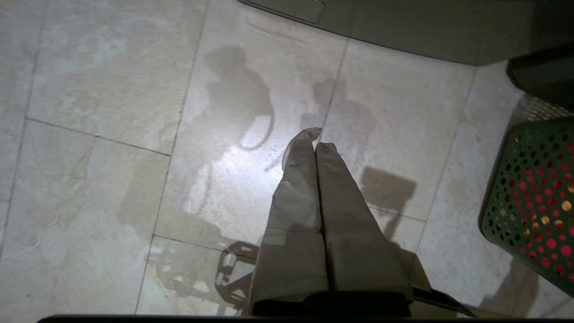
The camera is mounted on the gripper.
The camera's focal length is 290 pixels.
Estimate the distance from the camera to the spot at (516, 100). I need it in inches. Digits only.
31.0

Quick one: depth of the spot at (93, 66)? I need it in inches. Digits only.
28.0

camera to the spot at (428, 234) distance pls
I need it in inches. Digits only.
31.5

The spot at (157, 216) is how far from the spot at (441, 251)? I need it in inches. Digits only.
30.8

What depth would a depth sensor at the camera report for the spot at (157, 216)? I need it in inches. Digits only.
29.6

